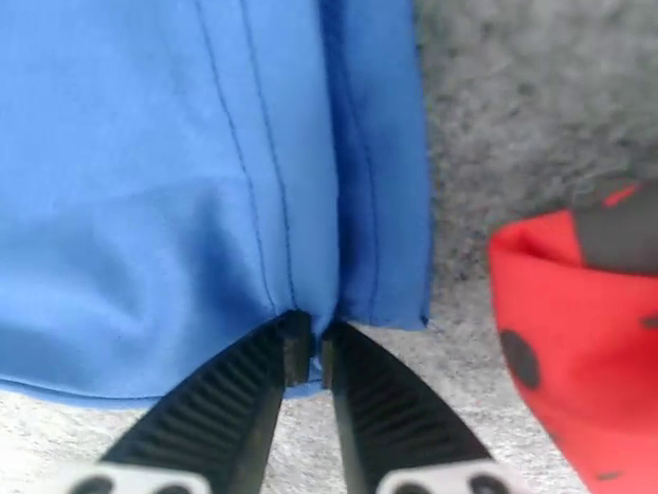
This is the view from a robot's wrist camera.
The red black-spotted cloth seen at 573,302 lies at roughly 7 cm from the camera.
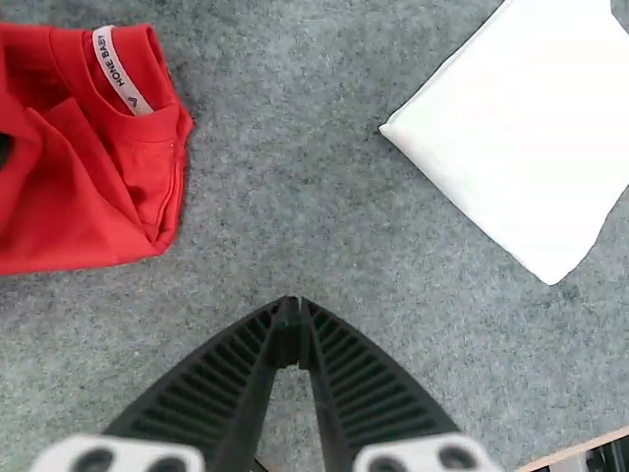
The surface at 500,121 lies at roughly 27 cm from the camera.
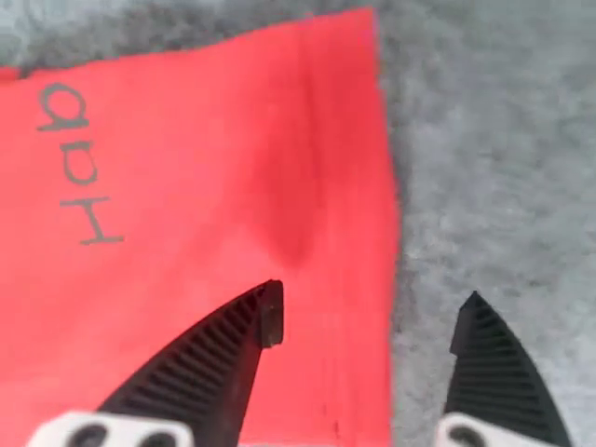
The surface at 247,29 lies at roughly 13 cm from the camera.
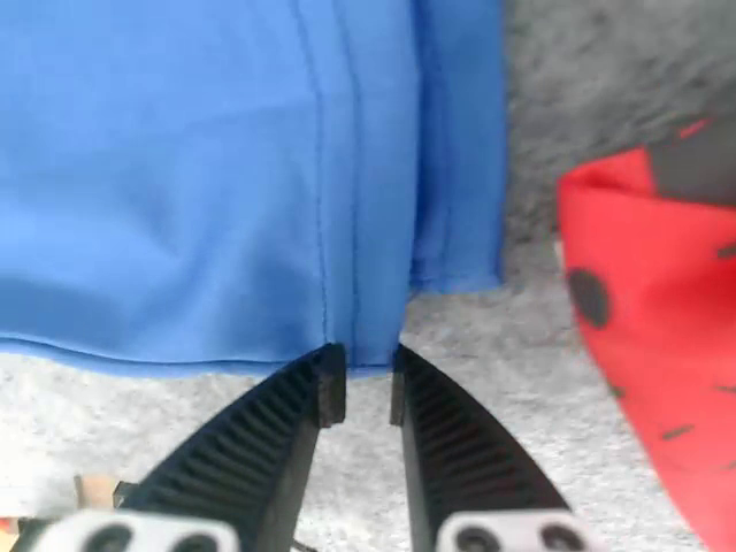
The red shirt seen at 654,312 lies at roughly 8 cm from the camera.
